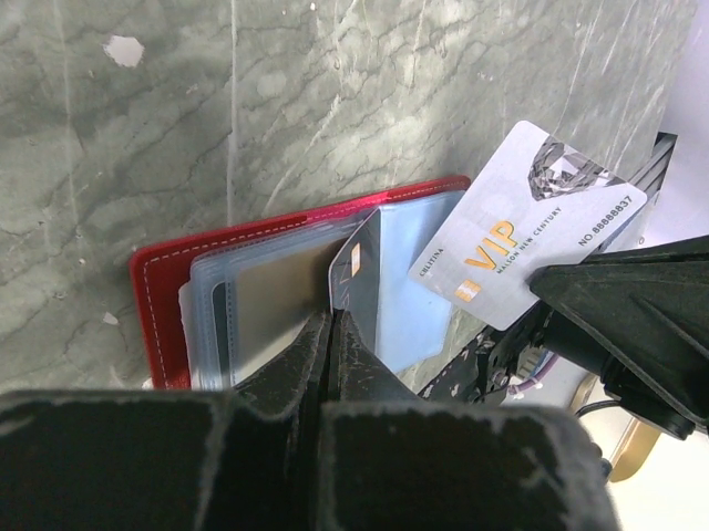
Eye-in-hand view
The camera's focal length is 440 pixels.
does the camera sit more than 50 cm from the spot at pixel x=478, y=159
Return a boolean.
false

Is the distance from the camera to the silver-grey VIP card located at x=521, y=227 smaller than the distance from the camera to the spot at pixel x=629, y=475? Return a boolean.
true

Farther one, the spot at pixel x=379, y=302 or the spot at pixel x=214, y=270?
the spot at pixel x=379, y=302

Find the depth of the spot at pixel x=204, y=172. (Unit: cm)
~12.2 cm

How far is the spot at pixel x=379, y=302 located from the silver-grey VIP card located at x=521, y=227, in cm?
~6.7 cm

